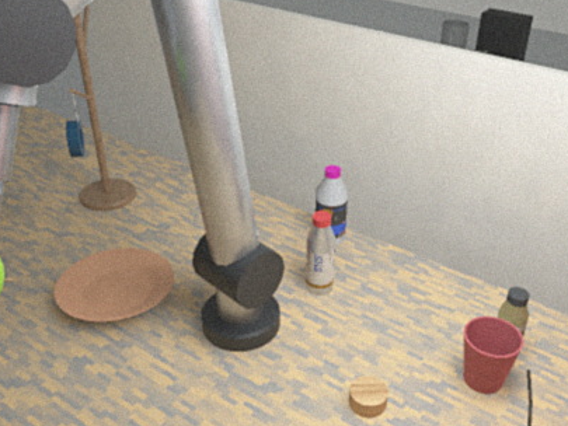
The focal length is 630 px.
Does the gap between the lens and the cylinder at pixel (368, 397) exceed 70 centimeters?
Yes
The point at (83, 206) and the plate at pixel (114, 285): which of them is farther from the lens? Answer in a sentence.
Between the point at (83, 206) and the plate at pixel (114, 285), the object deeper in the scene is the point at (83, 206).
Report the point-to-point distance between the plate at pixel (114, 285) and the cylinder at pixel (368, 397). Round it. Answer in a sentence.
The straight-line distance between the plate at pixel (114, 285) and the cylinder at pixel (368, 397) is 48 centimeters.
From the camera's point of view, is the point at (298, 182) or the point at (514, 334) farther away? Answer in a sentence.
Of the point at (514, 334) and the point at (298, 182), the one sitting further away is the point at (298, 182).
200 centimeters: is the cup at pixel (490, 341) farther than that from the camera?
No
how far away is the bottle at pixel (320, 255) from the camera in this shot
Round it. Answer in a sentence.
From the viewpoint of this photo, the bottle at pixel (320, 255) is 101 centimeters away.
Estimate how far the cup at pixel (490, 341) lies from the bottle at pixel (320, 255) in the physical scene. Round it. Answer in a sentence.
The actual distance between the bottle at pixel (320, 255) and the cup at pixel (490, 341) is close to 29 centimeters.
